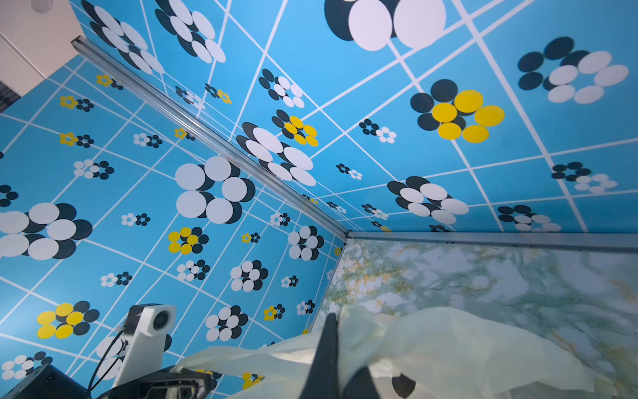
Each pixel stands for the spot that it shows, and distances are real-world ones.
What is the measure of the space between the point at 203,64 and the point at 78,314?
632 millimetres

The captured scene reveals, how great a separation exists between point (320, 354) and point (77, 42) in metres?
0.934

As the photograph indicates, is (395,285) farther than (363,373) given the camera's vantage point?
Yes

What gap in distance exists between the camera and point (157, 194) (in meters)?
0.692

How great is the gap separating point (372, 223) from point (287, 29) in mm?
574

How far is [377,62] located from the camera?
298 millimetres

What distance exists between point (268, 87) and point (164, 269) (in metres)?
0.567

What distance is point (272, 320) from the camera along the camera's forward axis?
802 mm

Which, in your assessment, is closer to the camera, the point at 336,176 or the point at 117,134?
the point at 336,176

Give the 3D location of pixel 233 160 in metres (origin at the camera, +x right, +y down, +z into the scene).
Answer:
(-0.283, -0.125, 0.783)

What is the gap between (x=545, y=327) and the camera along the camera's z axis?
0.312m

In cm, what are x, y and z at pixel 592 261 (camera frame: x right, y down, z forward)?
(40.3, 8.6, 30.2)

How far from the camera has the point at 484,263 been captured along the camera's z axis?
1.394 ft

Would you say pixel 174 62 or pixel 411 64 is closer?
pixel 411 64

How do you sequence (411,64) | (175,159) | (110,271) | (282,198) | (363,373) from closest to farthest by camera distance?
(363,373) → (411,64) → (110,271) → (175,159) → (282,198)

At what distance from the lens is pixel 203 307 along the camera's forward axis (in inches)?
28.20

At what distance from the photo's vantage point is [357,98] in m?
0.365

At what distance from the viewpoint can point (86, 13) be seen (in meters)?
0.547

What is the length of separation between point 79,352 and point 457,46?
3.108ft

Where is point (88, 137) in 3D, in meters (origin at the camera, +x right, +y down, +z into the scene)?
(-0.597, -0.153, 0.639)

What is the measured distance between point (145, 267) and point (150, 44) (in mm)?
525

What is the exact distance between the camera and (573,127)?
23.7 cm

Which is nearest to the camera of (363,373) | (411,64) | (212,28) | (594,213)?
(363,373)
